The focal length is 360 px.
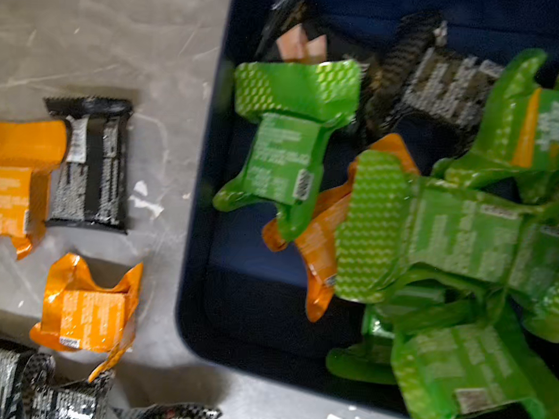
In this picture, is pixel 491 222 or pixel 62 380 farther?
pixel 62 380

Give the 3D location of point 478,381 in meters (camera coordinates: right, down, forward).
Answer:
(0.080, 0.066, 0.157)

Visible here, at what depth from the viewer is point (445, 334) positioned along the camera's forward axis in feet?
0.548

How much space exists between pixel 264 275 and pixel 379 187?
77 millimetres

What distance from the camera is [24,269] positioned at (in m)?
0.217

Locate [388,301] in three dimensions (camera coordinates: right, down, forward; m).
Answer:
(0.051, 0.042, 0.181)

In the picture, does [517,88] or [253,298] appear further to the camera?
[253,298]

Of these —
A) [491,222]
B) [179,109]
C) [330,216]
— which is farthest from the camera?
[179,109]

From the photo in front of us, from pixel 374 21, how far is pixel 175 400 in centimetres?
24.1

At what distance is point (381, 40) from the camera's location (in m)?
0.225

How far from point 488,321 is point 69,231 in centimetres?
23.8

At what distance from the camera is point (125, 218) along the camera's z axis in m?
0.220

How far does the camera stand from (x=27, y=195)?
0.666 ft

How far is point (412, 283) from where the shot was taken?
0.587ft

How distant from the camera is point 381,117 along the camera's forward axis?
0.204 meters

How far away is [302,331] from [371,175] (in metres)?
0.090

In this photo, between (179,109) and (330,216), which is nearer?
(330,216)

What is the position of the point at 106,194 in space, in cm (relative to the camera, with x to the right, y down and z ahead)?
(-10.6, -0.9, 20.7)

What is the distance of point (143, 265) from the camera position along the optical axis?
0.217 metres

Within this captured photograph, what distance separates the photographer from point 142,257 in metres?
0.218

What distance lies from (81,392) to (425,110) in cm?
24.3

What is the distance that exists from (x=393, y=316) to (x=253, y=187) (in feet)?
0.302

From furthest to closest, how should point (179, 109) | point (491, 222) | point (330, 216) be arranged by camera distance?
1. point (179, 109)
2. point (330, 216)
3. point (491, 222)
